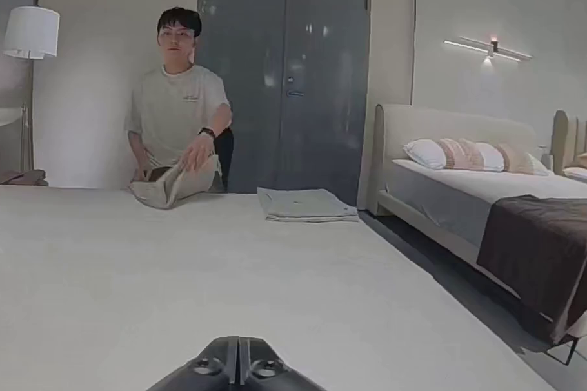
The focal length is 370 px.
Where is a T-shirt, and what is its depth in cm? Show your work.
Location: (169, 110)
Edges: (142, 138), (205, 68)
Span in pixels = √((205 - 142)² + (138 - 68)²) = 94 px
True span ≈ 40.9 cm
Distance = focal length · true span / span in pixels = 370 · 40.9 / 94 = 161.0 cm
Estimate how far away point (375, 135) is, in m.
2.96
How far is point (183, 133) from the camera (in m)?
1.54
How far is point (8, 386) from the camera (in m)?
0.34
